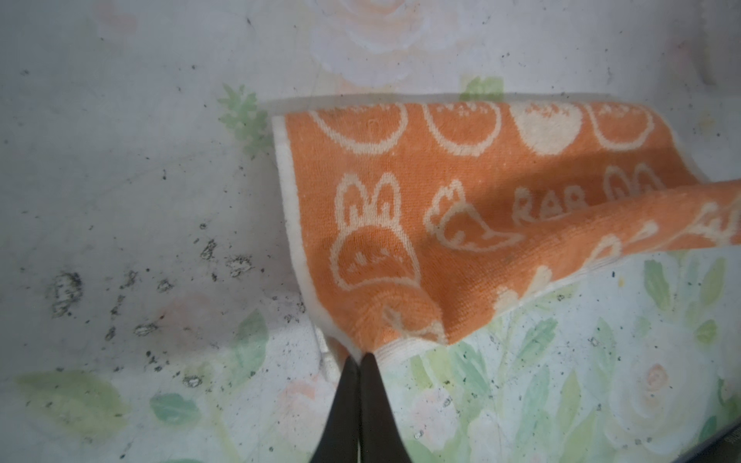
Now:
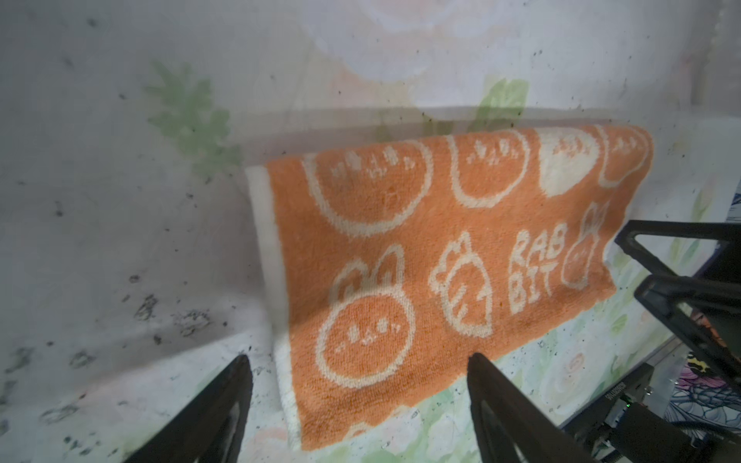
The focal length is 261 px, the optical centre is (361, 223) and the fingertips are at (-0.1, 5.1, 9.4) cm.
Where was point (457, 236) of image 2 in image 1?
[449, 183]
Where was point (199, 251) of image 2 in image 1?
[246, 208]
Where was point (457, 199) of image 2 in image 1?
[439, 143]
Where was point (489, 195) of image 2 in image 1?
[470, 142]
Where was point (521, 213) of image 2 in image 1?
[513, 168]
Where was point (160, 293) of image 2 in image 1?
[218, 239]
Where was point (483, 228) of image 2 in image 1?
[475, 179]
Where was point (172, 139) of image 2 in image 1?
[232, 130]
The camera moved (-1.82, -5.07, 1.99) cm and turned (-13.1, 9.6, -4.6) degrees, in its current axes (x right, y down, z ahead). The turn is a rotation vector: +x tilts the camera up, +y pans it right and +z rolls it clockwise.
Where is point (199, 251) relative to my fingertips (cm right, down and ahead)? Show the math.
In image 1: (246, 208)
Lens distortion: small
Corrected for the turn = (246, 208) rotated by (13.1, -9.6, 4.6) degrees = (186, 129)
Shift in y = 129 − 251 = -122 px
Pixels from centre = 129 − 223 = -94 px
Depth = (focal length × move down − pixels from centre × move ahead) ÷ shift = (261 × (-5.07) − (-94) × 1.99) ÷ (-122) = (-1323.27 − (-187.06)) ÷ (-122) = -1136.21 ÷ (-122) = 9.3 cm
Right of the camera = (x − centre x) × depth ÷ focal length = (199 − 361) × 9.3 ÷ 261 = -5.8 cm
Down from the camera = (y − centre y) × depth ÷ focal length = (251 − 223) × 9.3 ÷ 261 = 1.0 cm
From the fingertips = (right, down, depth) − fingertips = (-5.8, 1.0, 9.3) − (-0.1, 5.1, 9.4) = (-5.7, -4.1, -0.1) cm
Would the fingertips close on that exact spot? no
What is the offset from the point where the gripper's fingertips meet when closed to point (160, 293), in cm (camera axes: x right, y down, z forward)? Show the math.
In image 1: (218, 239)
Lens distortion: small
Corrected for the turn = (218, 239) rotated by (13.1, -9.6, 4.6) degrees = (153, 162)
Shift in y = 162 − 293 = -131 px
Pixels from centre = 162 − 223 = -61 px
Depth = (focal length × move down − pixels from centre × move ahead) ÷ shift = (261 × (-5.07) − (-61) × 1.99) ÷ (-131) = (-1323.27 − (-121.39)) ÷ (-131) = -1201.88 ÷ (-131) = 9.2 cm
Right of the camera ≈ -7.0 cm
Down from the camera ≈ 2.3 cm
From the fingertips = (right, down, depth) − fingertips = (-7.0, 2.3, 9.2) − (-0.1, 5.1, 9.4) = (-6.9, -2.8, -0.2) cm
Would the fingertips close on that exact spot? no
